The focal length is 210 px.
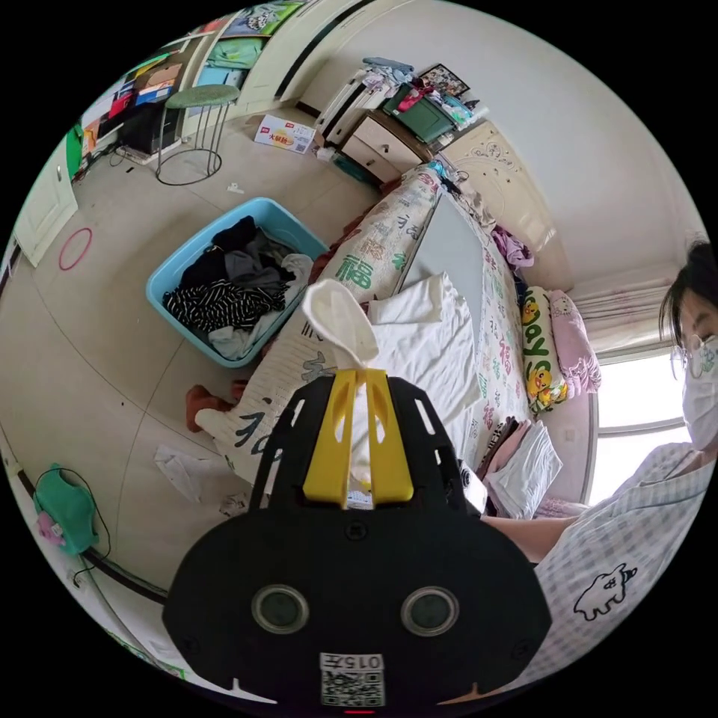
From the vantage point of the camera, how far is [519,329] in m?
1.305

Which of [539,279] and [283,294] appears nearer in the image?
[283,294]

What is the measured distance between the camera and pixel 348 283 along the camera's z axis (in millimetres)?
476

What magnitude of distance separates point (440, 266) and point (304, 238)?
1.680ft

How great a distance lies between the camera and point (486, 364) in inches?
32.29

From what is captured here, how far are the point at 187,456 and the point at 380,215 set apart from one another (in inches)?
44.49

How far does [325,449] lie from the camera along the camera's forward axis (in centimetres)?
7.5

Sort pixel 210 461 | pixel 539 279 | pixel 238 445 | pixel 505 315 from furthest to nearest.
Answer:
pixel 539 279 → pixel 505 315 → pixel 210 461 → pixel 238 445

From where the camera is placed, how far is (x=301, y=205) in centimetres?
94.5

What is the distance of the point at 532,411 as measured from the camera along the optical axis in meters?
1.354

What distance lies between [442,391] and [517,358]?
0.985 meters

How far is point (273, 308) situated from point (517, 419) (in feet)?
4.554

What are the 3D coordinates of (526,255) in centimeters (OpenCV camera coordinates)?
(145.0, -97.4, 135.1)

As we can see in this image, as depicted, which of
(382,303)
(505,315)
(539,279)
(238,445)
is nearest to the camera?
(238,445)

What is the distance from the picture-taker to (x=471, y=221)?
1.116 meters

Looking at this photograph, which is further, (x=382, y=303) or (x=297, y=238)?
(x=297, y=238)

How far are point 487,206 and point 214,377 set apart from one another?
2.185 metres

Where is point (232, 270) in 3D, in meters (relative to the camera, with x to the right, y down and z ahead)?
(-0.405, -0.303, 0.551)

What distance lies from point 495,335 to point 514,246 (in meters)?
1.139

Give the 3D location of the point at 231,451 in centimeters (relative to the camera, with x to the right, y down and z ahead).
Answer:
(-23.9, 15.6, 32.6)

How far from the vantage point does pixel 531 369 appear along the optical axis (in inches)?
46.49

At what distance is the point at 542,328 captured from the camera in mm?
1177
